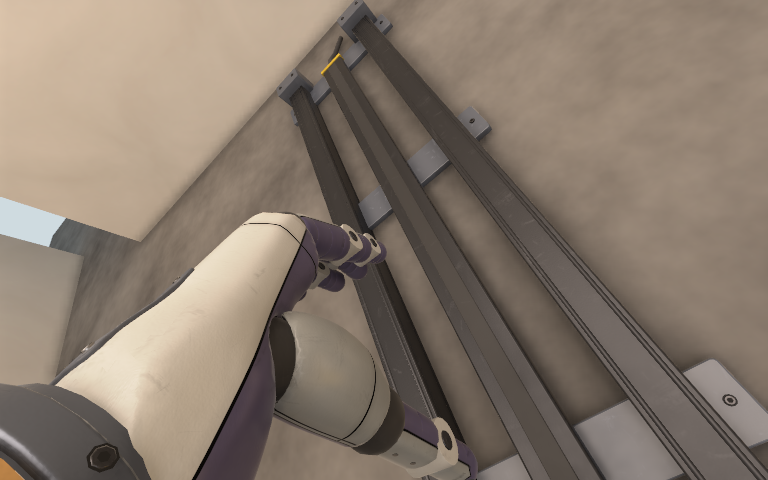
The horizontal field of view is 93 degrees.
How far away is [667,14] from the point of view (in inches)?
16.79

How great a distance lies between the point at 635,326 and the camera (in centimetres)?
30.6

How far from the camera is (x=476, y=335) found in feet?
1.302

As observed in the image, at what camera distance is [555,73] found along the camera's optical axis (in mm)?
490

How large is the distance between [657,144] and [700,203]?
78 millimetres

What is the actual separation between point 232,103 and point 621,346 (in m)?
1.052

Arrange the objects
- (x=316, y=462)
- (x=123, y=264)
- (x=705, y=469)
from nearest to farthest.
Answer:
(x=705, y=469), (x=316, y=462), (x=123, y=264)

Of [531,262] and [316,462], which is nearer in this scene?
[531,262]

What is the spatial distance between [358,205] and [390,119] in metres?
0.180

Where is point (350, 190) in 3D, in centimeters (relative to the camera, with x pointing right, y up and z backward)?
(-5.8, 8.6, -63.2)

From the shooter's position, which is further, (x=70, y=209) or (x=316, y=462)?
(x=70, y=209)

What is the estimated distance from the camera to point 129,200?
1.120 meters

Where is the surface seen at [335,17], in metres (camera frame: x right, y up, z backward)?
(-0.126, 0.577, -0.940)

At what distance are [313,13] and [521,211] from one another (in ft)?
2.675

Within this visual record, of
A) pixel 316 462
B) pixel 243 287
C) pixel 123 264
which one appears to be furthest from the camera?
pixel 123 264

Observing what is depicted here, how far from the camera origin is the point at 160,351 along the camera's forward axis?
7.0 cm

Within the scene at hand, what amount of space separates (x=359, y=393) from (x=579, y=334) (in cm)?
33.5

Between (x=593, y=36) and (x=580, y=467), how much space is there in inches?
19.71

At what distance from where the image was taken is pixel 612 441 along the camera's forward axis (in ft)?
1.017

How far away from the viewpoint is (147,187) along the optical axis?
1.108 meters

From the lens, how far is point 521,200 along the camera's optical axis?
0.411 metres

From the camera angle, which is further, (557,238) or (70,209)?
(70,209)

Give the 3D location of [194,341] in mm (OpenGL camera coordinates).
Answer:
(-39, -21, -75)
